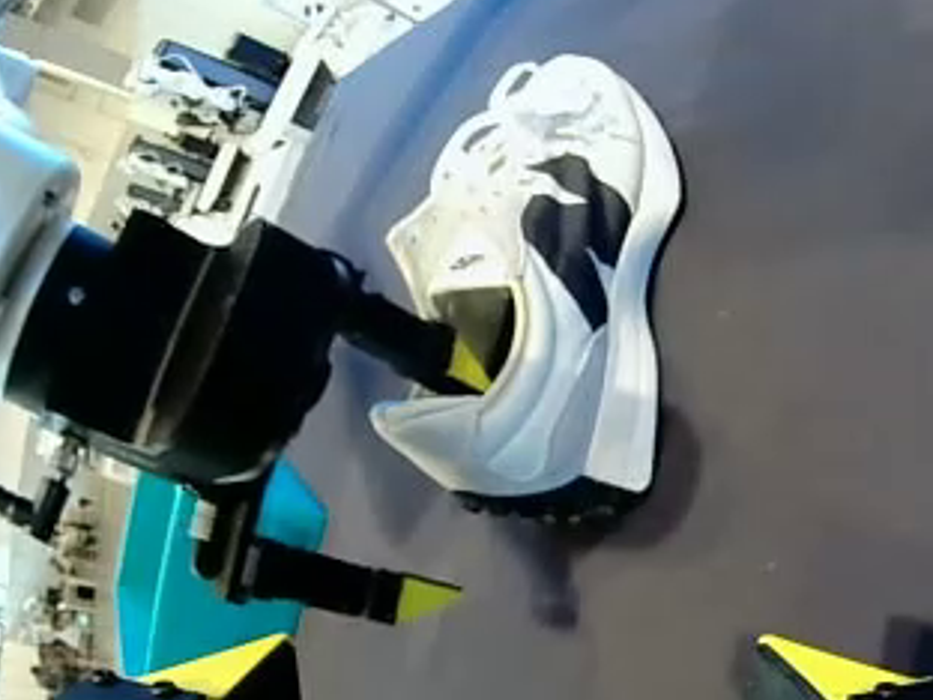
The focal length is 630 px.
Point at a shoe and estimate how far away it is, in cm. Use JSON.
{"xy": [536, 231], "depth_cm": 28.3}
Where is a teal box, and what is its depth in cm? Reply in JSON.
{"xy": [168, 617], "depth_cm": 46.6}
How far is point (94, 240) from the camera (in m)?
0.153
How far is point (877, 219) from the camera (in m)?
0.235
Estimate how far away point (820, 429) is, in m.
0.235
